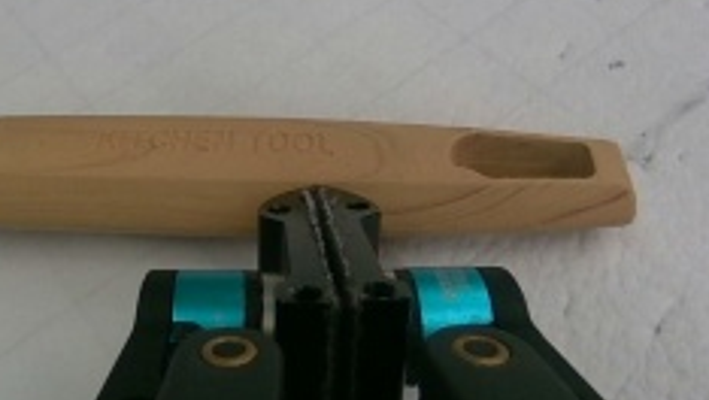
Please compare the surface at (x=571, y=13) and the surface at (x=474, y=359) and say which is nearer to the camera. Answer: I'd say the surface at (x=474, y=359).
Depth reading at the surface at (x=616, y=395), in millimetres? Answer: About 103 millimetres.
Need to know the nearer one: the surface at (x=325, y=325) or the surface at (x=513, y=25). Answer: The surface at (x=325, y=325) is closer to the camera.
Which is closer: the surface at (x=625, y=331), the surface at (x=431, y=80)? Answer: The surface at (x=625, y=331) is closer.
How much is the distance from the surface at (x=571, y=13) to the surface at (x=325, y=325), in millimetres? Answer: Approximately 103 millimetres.
